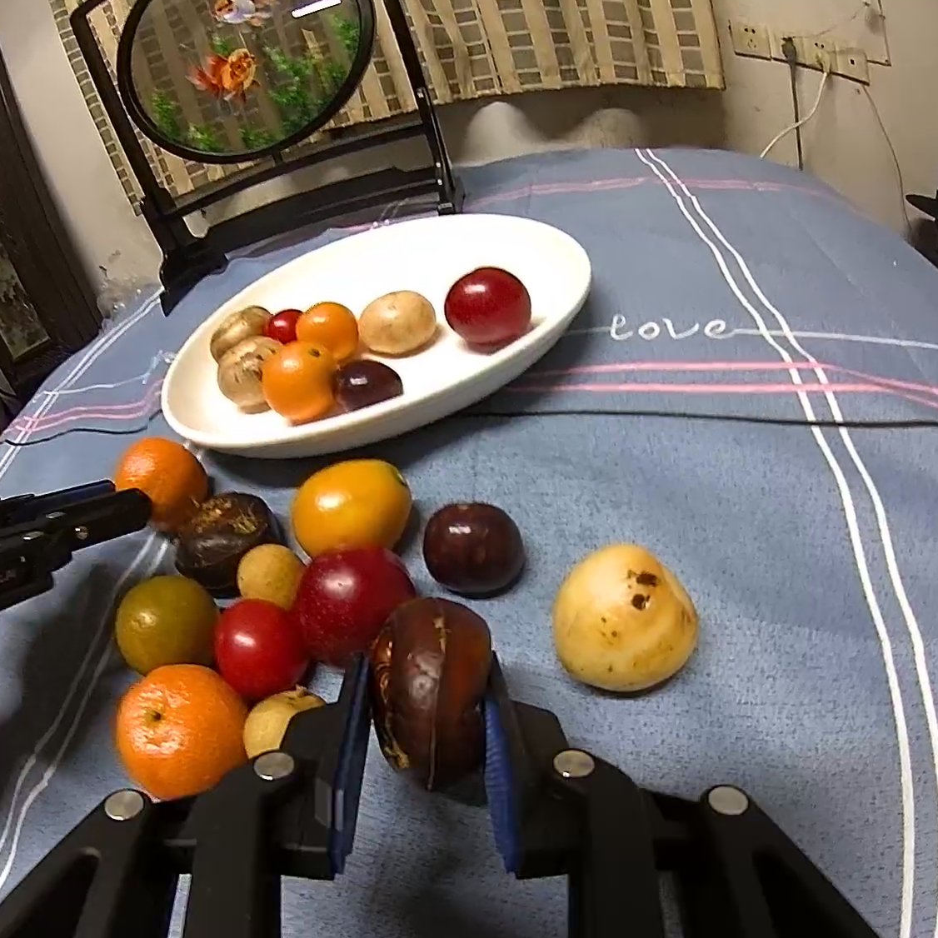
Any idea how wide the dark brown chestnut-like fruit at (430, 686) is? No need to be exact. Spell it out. Two centimetres.
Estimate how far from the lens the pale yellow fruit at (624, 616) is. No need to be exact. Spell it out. Eleven centimetres.
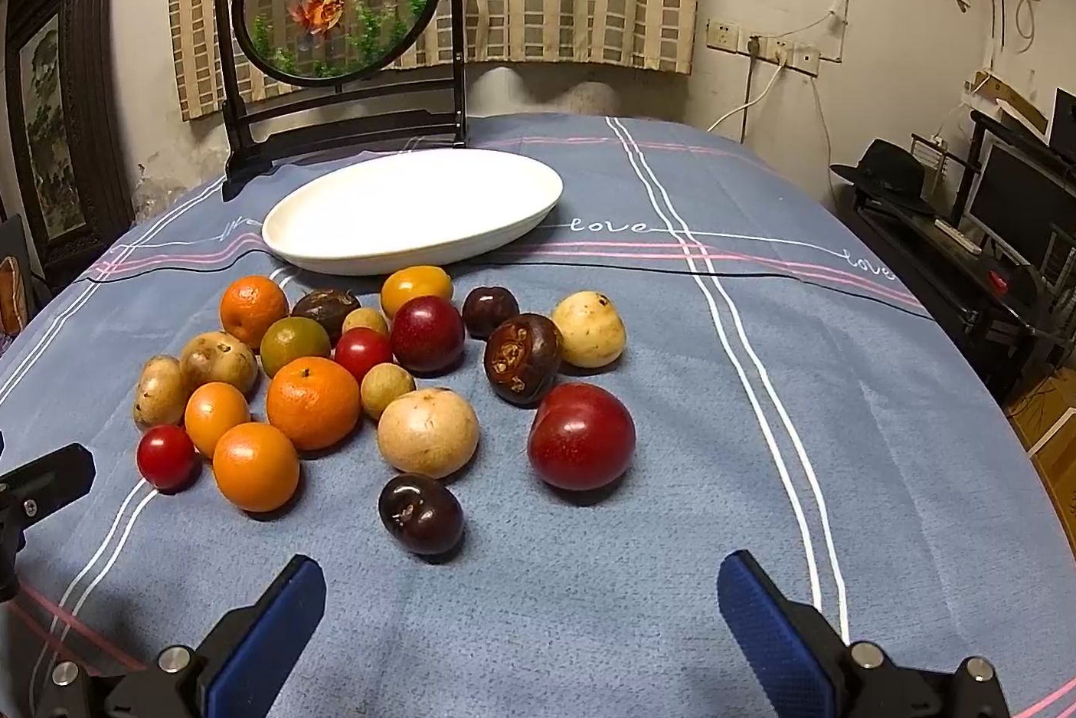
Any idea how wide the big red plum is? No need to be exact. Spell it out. Four centimetres.
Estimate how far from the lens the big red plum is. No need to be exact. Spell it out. Seventeen centimetres.
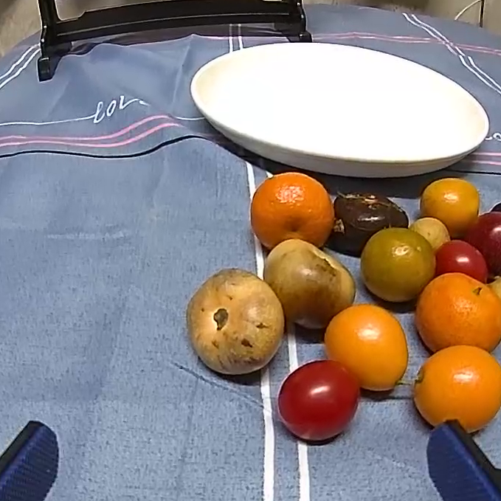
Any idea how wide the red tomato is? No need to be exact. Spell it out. Three centimetres.
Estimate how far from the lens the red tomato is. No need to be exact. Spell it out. Sixteen centimetres.
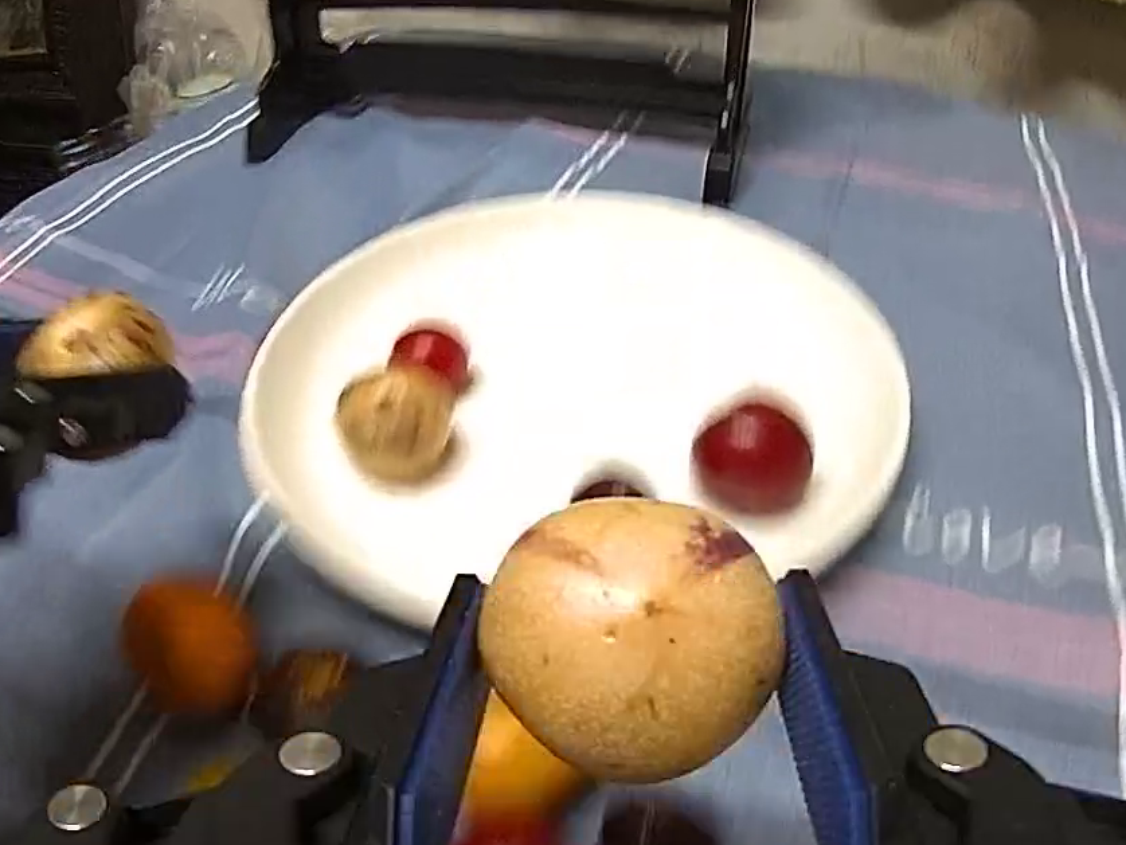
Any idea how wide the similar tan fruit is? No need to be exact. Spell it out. Four centimetres.
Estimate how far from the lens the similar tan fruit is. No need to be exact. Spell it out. Nine centimetres.
